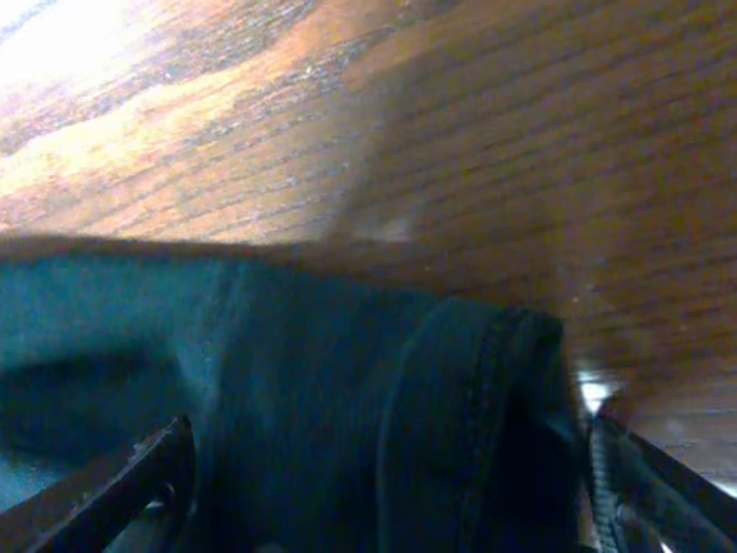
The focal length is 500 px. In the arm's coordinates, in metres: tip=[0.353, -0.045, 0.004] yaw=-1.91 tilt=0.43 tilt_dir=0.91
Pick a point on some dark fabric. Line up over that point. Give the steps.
Dark fabric: at (340, 381)
Spot straight below the gripper: (409, 429)
Offset right in the image ≈ -0.018 m
Offset up in the image ≈ 0.006 m
Image right, in the arm's axes = (cos(yaw), sin(yaw)) = (cos(-1.91), sin(-1.91)) = (-0.333, -0.943)
Image up, in the arm's axes = (-sin(yaw), cos(yaw)) = (0.943, -0.333)
Move = offset right × image right + offset up × image up = -0.018 × (-0.333, -0.943) + 0.006 × (0.943, -0.333) = (0.012, 0.015) m
Goal = tip + move = (0.353, -0.045) + (0.012, 0.015) = (0.365, -0.030) m
Length of the move = √(0.012² + 0.015²) = 0.019 m
Already lined up (within 0.02 m)? 0.019 < 0.02, so yes
